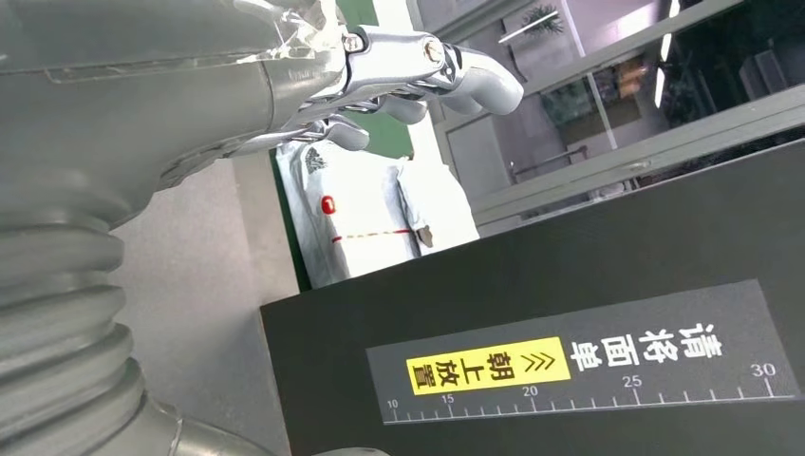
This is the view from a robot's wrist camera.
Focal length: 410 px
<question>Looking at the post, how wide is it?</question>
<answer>Maybe 4.6 centimetres.</answer>
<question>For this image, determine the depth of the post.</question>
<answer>Somewhere near 19.0 centimetres.</answer>
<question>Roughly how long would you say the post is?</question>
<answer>Estimated 19.3 centimetres.</answer>
